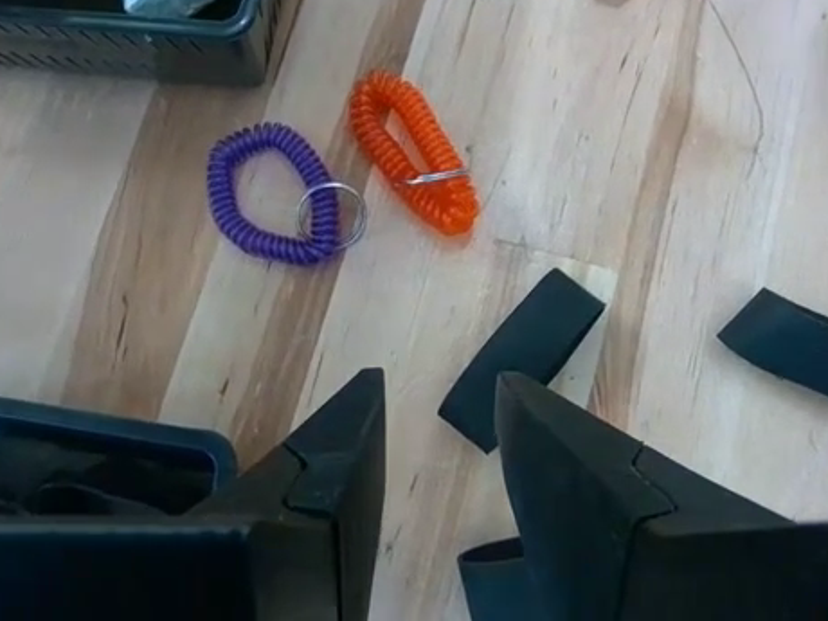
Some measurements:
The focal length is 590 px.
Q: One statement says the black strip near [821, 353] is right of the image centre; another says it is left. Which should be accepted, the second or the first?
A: the first
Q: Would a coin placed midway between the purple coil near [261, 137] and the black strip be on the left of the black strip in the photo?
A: yes
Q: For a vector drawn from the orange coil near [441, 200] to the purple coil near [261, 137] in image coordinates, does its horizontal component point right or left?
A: left
